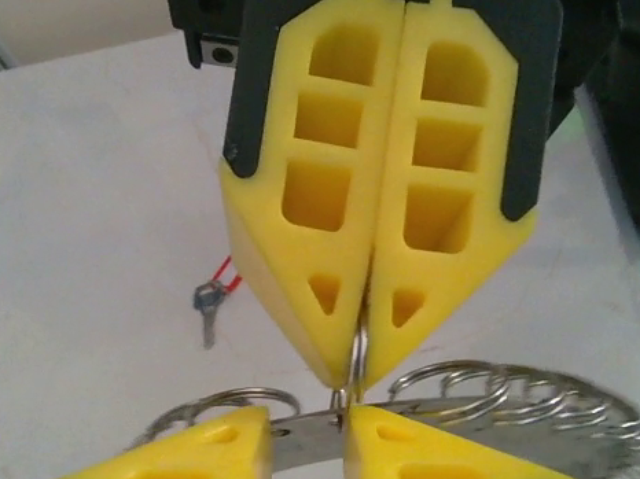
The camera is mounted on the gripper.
Left or right: which way must the jaws travel to line up with the key?
Answer:
Left!
tcp to the key along the approach axis, how far
(in mm)
Answer:
269 mm from the fingertips.
